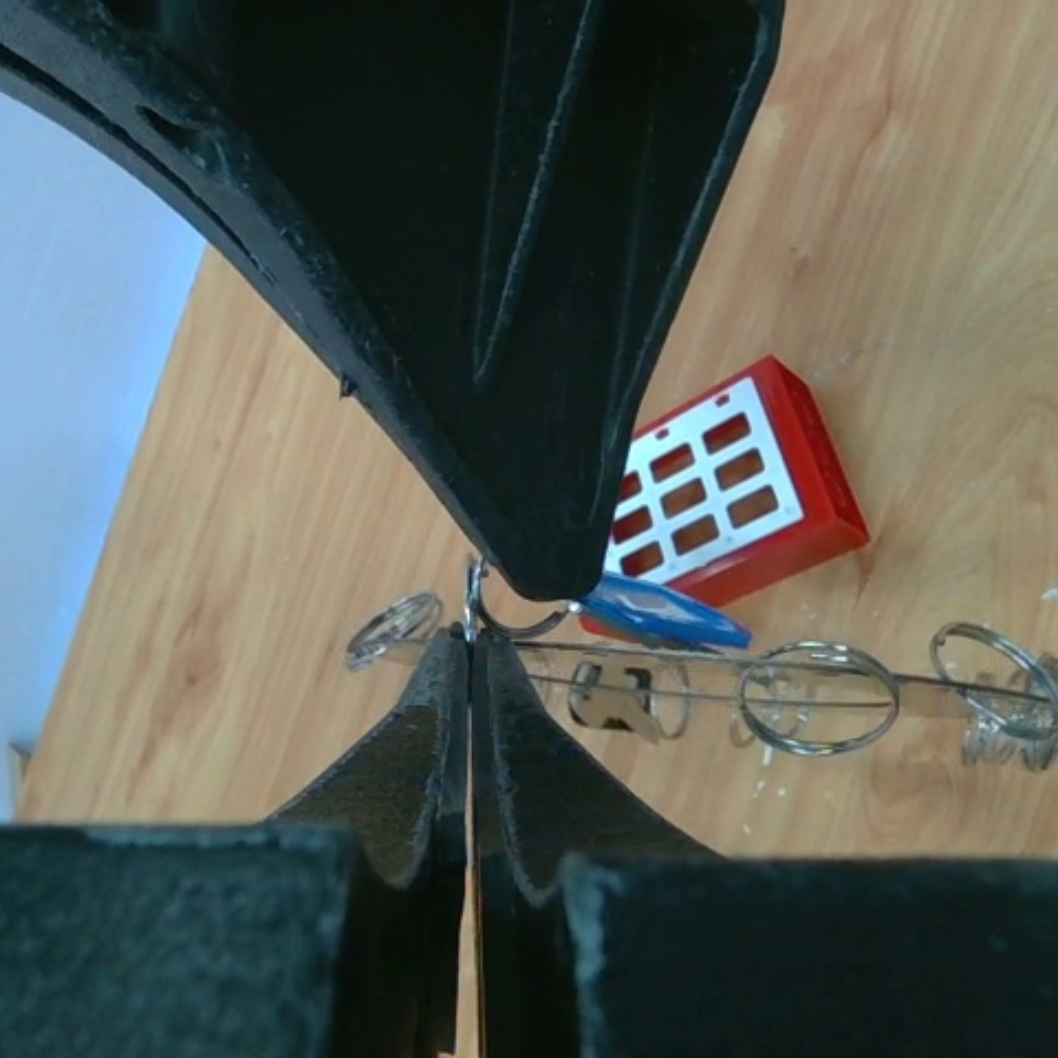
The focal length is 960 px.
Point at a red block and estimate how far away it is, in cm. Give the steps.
Location: (735, 512)
Opposite edges: (679, 409), (756, 590)
Span in pixels = √((756 − 679)² + (590 − 409)²) = 197 px
Physical span ≈ 6.7 cm
Depth = focal length × physical span ÷ span in pixels = 960 × 6.7 ÷ 197 = 32.6 cm
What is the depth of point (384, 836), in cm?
7.5
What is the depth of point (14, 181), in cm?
58.5
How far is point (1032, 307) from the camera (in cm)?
29.7
